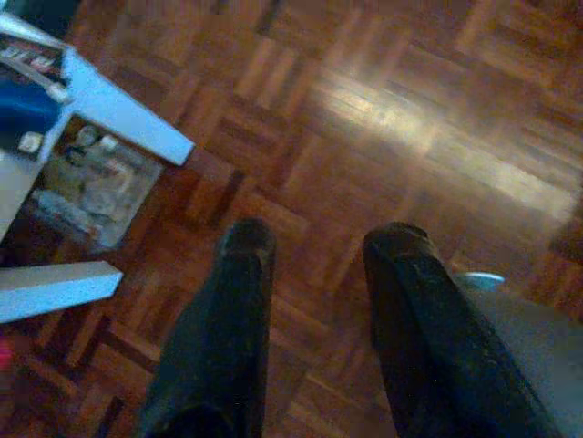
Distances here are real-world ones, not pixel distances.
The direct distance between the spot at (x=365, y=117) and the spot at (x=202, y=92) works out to 13.5 inches.
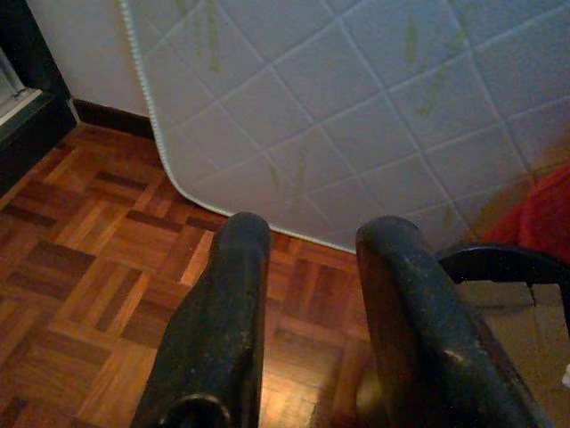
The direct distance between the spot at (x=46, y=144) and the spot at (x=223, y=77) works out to 21.4 inches.
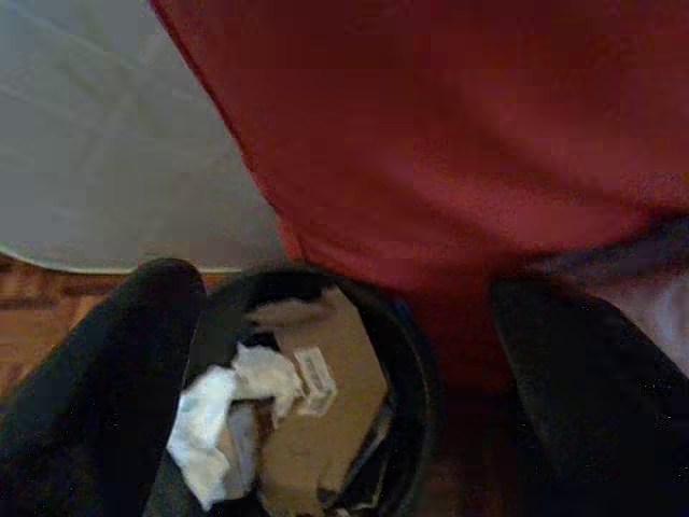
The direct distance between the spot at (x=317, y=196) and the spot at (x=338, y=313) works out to 9.3 inches.
